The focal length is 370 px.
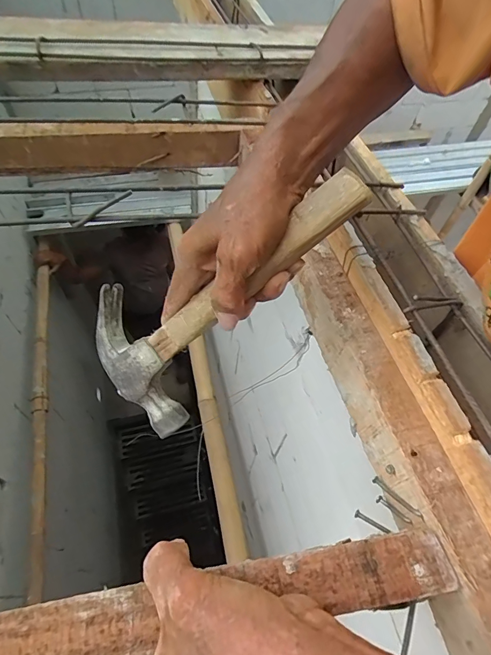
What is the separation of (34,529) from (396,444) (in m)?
1.39

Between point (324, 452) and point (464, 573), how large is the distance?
0.41 m

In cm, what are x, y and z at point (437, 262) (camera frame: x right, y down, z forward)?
(20.0, -6.7, 38.8)

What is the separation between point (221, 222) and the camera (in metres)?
0.25

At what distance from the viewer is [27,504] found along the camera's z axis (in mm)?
1323

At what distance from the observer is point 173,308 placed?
0.30 meters

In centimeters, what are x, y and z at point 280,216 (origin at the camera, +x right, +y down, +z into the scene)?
(2.4, -7.6, 25.7)

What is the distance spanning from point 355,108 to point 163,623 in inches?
14.32

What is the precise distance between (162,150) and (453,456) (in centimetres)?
52.0

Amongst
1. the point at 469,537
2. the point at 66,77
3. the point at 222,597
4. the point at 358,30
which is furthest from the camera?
the point at 66,77

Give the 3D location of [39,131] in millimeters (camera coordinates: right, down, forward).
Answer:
(-269, -256, 486)

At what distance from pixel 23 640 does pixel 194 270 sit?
23.7 cm

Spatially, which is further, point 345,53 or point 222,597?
point 345,53

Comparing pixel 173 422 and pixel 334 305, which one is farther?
pixel 334 305

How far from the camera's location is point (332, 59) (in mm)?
282

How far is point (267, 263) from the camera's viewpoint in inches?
10.53

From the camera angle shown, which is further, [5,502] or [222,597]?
[5,502]

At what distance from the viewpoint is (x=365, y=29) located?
0.900 feet

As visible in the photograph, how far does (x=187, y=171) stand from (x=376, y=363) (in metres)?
0.42

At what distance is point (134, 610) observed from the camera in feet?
0.70

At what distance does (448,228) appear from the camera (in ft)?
8.39

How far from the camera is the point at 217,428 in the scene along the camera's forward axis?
140.4 centimetres

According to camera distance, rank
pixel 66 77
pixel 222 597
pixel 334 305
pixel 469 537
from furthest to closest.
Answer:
pixel 66 77 > pixel 334 305 > pixel 469 537 > pixel 222 597
